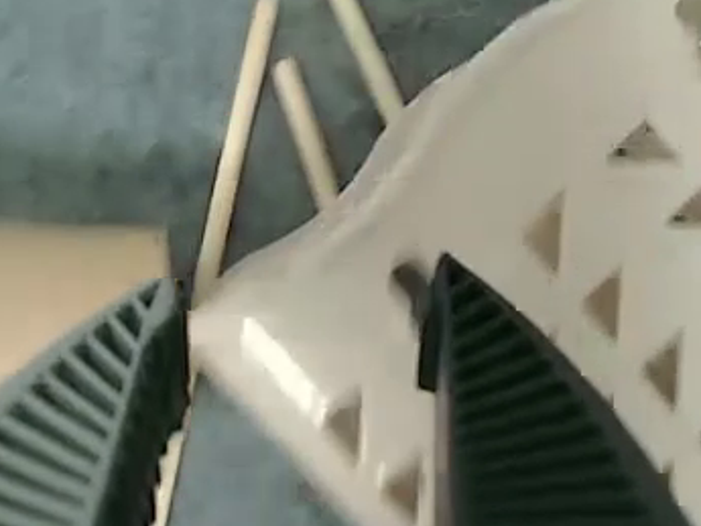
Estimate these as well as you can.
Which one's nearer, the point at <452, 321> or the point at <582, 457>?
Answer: point at <582, 457>
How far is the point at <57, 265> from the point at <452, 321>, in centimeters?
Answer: 10.4
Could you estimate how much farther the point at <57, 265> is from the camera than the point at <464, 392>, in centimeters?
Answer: 8.4
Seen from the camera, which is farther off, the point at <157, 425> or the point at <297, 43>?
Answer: point at <297, 43>
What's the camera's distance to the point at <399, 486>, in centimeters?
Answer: 18.3
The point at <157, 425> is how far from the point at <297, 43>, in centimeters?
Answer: 15.1
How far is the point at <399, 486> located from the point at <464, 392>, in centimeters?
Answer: 7.8
